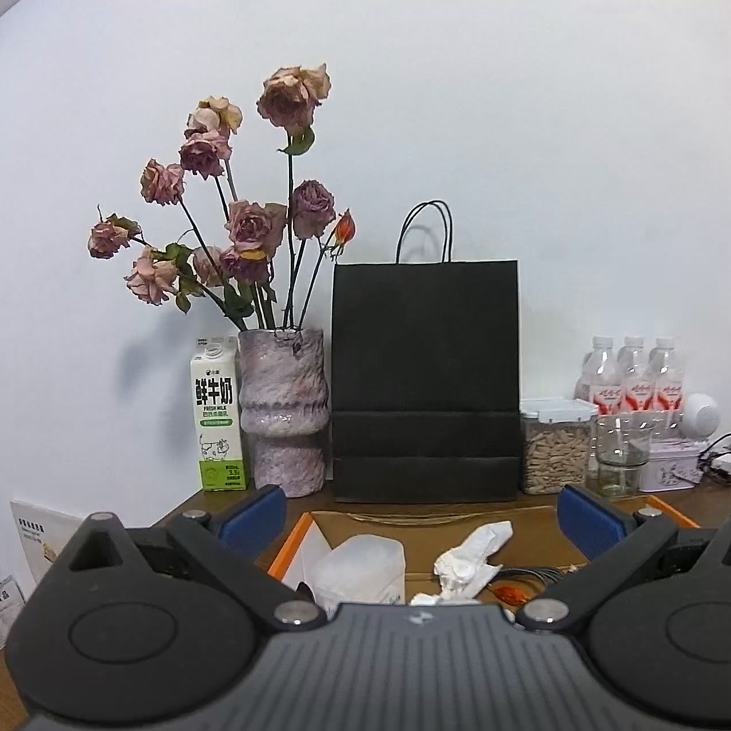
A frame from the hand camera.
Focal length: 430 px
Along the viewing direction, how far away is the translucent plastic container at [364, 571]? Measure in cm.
25.2

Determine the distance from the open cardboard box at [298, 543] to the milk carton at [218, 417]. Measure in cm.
35.0

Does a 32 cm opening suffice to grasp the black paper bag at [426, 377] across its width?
Yes

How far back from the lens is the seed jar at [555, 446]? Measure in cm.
57.0

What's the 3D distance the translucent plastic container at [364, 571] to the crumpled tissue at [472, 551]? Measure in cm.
12.9

